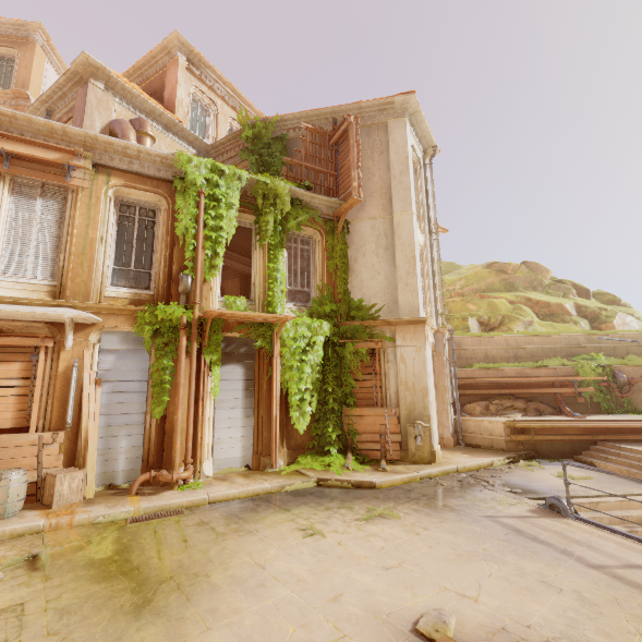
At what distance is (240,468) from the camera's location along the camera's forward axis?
1023 centimetres

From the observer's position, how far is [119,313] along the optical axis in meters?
9.08

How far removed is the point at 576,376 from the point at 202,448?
14.9m

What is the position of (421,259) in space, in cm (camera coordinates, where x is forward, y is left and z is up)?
(1426, -411, 252)

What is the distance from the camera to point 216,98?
54.5ft

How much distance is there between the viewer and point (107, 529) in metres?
6.63

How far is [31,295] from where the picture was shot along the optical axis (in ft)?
27.8

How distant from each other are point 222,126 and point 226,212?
29.7 ft

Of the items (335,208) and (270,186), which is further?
(335,208)

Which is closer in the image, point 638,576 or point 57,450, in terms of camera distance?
point 638,576

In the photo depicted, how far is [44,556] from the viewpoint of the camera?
5400mm

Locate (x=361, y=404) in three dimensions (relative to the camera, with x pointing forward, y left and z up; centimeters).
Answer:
(1181, -136, -281)

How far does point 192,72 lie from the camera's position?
15388 millimetres

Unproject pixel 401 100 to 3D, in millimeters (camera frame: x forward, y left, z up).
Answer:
(12849, -3004, 8212)

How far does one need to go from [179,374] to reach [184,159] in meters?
6.05

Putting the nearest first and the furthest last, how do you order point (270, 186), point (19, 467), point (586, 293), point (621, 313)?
point (19, 467) < point (270, 186) < point (621, 313) < point (586, 293)

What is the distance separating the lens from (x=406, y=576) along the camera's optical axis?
493 cm

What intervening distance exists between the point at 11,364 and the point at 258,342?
5.92m

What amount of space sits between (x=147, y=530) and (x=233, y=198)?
8.72m

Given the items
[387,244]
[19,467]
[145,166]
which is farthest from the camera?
[387,244]

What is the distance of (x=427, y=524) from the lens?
665 centimetres

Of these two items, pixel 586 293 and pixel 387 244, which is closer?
pixel 387 244

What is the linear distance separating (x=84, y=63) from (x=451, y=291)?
2541 cm
